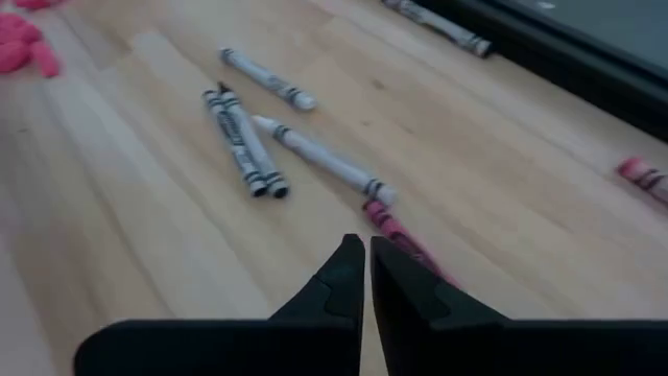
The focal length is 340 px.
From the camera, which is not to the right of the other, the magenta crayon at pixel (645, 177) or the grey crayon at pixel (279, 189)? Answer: The grey crayon.
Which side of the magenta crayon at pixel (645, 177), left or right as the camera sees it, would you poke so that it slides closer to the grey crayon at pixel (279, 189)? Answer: Right.
